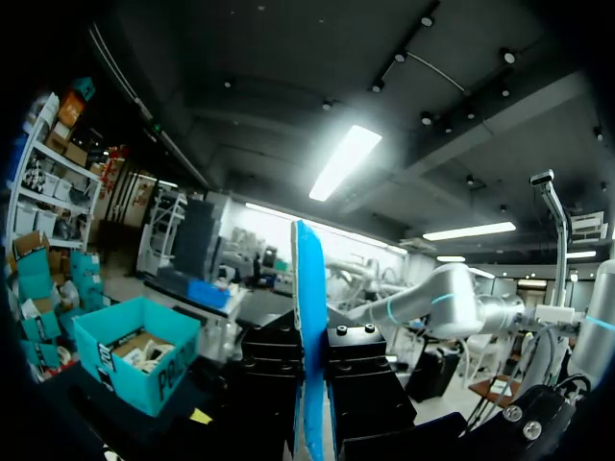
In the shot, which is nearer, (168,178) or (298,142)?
(298,142)

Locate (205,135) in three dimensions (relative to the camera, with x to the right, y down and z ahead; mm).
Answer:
(-2101, -1947, 3188)

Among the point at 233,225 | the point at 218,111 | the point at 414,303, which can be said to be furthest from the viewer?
the point at 233,225

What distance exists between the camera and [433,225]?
4.037 meters

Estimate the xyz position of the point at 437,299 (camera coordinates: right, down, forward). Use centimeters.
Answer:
(28.8, 14.6, 39.2)

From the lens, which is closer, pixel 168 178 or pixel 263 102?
pixel 263 102

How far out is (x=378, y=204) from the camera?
13.329 feet

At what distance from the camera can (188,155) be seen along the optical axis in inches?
125.11

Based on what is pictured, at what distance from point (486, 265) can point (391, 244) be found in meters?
3.121

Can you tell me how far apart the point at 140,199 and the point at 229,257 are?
2.423 metres

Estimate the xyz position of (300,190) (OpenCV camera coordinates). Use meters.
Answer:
(-0.294, -1.015, 4.453)

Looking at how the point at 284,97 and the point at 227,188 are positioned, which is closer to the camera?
the point at 284,97

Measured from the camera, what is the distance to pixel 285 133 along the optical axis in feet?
8.623

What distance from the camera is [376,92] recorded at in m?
1.657

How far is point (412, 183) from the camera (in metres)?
2.859

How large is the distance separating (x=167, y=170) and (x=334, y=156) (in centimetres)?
392.2

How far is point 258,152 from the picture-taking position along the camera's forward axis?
3.323 metres

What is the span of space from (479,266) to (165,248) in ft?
25.441

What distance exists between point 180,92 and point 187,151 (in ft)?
4.183

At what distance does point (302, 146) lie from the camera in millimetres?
2892

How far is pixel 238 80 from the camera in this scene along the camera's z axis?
1814 mm

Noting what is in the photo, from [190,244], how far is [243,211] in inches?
130.25

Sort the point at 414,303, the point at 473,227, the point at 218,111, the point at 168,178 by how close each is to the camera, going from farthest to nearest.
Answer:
1. the point at 168,178
2. the point at 473,227
3. the point at 218,111
4. the point at 414,303
